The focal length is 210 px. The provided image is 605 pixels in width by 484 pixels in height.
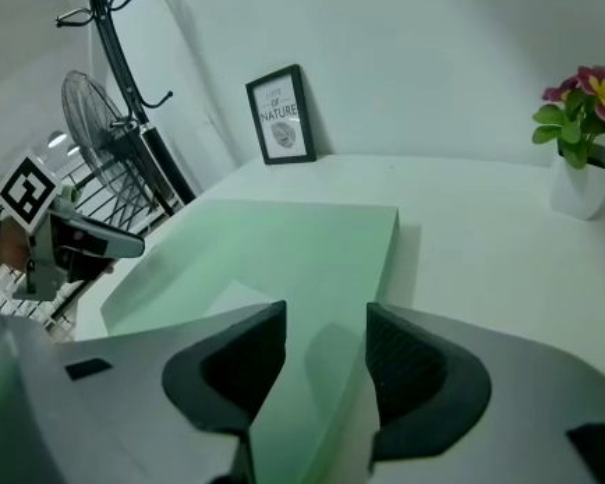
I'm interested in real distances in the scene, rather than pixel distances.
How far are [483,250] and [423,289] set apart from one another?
0.07 meters

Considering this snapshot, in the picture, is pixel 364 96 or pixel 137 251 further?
pixel 364 96

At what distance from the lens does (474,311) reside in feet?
0.46

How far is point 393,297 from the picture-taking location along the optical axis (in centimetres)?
18.1

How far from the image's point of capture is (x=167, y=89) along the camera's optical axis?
701 mm

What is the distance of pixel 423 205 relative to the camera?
0.23 metres

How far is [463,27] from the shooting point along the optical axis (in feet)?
0.44

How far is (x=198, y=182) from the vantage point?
115.8cm

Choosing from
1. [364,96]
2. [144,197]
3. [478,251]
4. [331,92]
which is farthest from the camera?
[144,197]

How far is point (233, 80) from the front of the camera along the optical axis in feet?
1.48

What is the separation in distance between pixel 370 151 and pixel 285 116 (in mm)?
200

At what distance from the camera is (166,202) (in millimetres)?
1113

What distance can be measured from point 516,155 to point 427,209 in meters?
0.18

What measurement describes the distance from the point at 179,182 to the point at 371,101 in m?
0.63

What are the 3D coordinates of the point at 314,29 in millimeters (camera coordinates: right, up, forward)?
(11, 363, 253)

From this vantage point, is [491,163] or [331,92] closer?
[491,163]

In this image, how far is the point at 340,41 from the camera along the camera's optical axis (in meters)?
0.25

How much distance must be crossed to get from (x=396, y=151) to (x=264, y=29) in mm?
375

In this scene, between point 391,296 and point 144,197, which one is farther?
point 144,197

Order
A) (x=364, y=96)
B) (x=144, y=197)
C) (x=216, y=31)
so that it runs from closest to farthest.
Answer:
(x=364, y=96)
(x=216, y=31)
(x=144, y=197)

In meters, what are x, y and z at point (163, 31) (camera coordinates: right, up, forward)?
(-0.538, 0.718, 0.460)

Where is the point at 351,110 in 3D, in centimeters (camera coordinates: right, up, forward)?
(8.8, 23.9, 33.0)

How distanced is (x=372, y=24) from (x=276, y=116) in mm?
272
